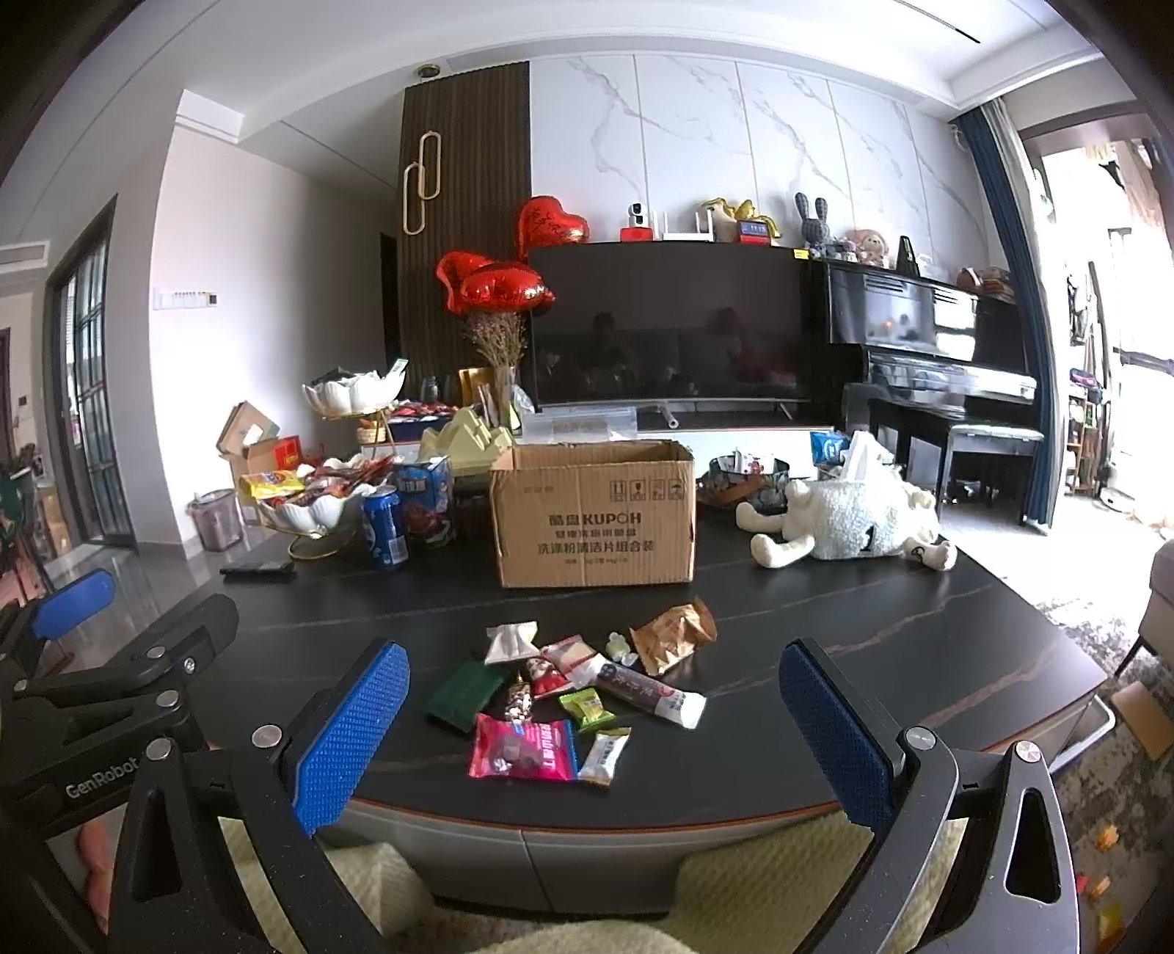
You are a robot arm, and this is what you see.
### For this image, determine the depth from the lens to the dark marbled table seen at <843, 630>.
about 418 mm

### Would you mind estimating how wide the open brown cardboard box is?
about 231 mm

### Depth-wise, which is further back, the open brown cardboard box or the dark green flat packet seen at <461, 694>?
the open brown cardboard box

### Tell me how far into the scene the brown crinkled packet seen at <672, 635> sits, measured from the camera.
about 398 mm

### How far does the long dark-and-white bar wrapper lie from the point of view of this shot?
about 346 mm

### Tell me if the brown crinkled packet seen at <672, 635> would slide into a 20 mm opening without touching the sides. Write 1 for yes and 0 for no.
0

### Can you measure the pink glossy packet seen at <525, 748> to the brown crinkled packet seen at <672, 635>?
about 172 mm

